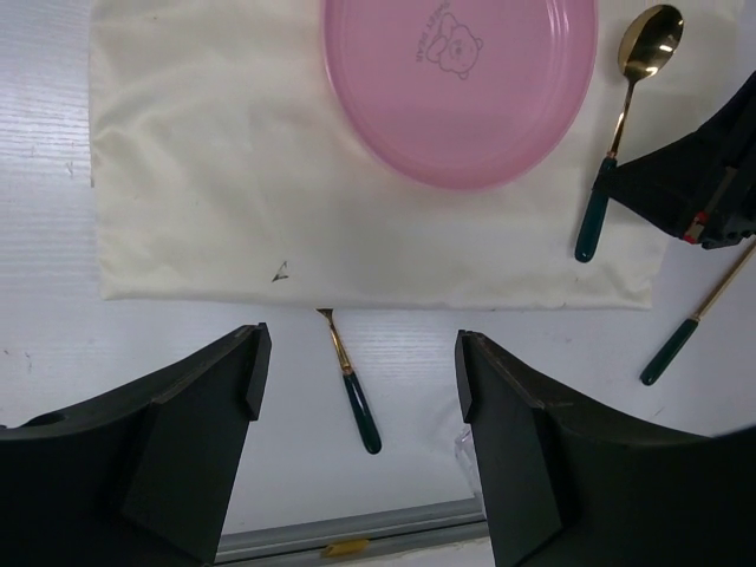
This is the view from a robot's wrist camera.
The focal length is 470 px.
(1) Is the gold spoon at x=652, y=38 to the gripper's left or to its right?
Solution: Right
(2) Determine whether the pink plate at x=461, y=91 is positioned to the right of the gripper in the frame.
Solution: Yes
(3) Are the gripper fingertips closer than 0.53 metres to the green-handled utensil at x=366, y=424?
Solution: Yes
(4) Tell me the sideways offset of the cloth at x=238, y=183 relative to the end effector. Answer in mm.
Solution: Left by 87 millimetres
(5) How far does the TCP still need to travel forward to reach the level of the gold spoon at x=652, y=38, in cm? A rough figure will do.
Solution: Roughly 27 centimetres
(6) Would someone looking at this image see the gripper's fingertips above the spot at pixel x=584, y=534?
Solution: Yes
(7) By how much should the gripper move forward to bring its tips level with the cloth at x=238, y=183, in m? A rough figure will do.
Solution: Roughly 0.16 metres
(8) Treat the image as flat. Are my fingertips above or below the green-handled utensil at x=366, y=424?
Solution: Above
